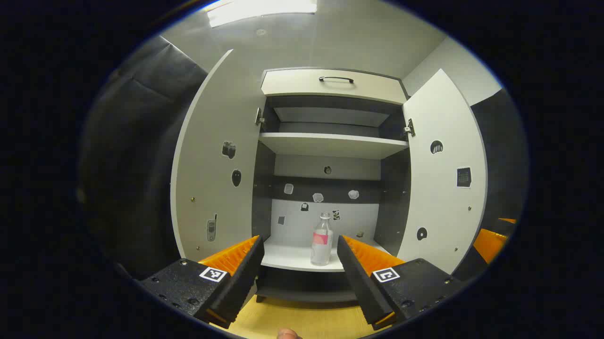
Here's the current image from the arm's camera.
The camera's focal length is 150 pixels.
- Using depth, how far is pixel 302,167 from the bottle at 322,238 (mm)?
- roughly 370 millimetres
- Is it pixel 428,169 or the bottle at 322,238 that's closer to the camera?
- pixel 428,169
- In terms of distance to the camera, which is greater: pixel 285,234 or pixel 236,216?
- pixel 285,234
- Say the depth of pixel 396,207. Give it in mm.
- roughly 450 millimetres
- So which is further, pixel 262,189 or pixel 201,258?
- pixel 262,189
